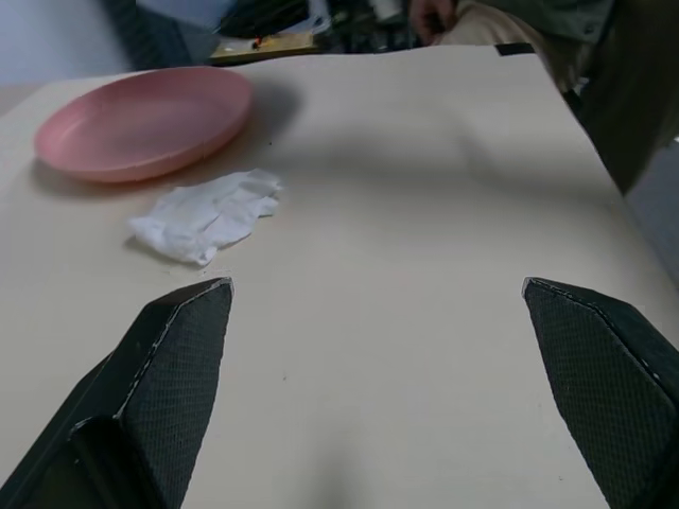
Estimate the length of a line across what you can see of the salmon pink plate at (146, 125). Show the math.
True size ≈ 18.9 cm
Edges: (38, 155), (252, 97)
Apparent size = √((252 - 38)² + (155 - 97)²) = 222 px
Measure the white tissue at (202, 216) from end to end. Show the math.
True size ≈ 9.6 cm
Edges: (156, 250), (267, 171)
Apparent size = √((267 - 156)² + (250 - 171)²) = 136 px
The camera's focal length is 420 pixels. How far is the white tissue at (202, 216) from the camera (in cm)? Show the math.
Distance = focal length × true size / apparent size = 420 × 9.6 / 136 = 29.6 cm
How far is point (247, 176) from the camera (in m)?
0.306
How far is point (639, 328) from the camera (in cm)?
7.0
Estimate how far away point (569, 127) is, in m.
0.336
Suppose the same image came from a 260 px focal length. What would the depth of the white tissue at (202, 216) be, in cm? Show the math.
Distance = focal length × true size / apparent size = 260 × 9.6 / 136 = 18.4 cm
